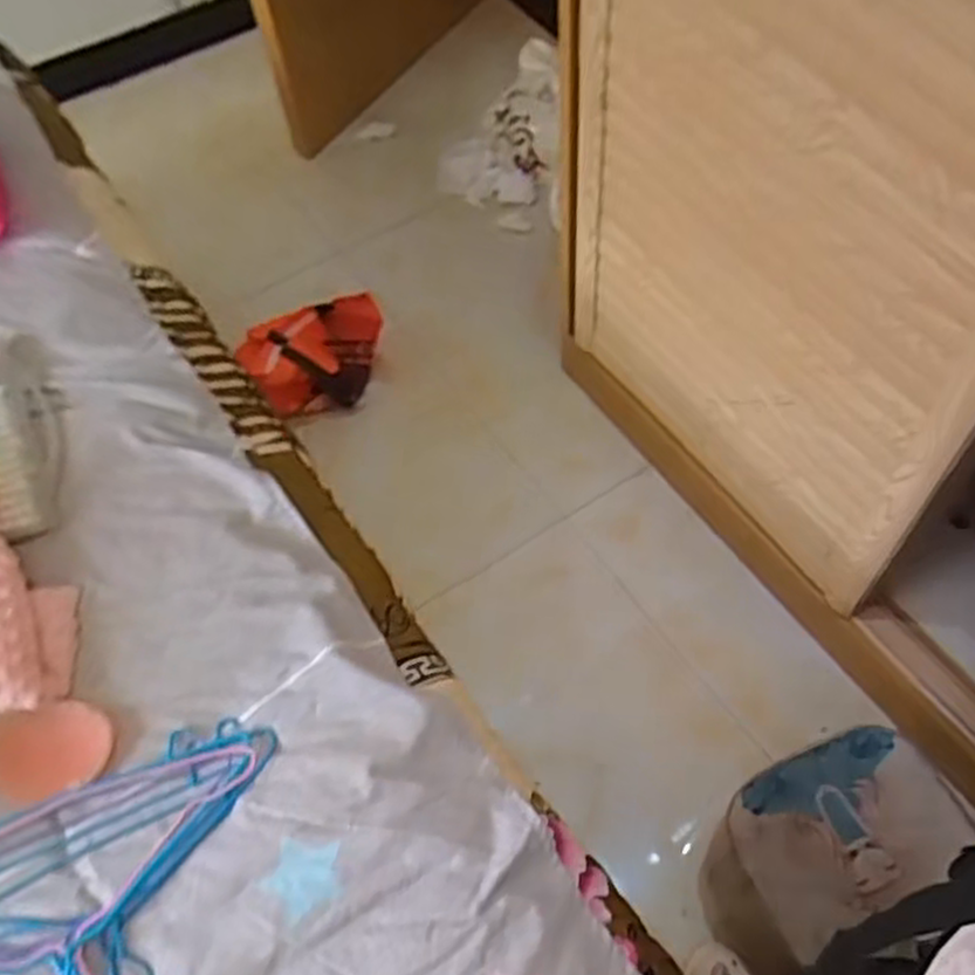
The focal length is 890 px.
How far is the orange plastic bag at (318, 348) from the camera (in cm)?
159.8
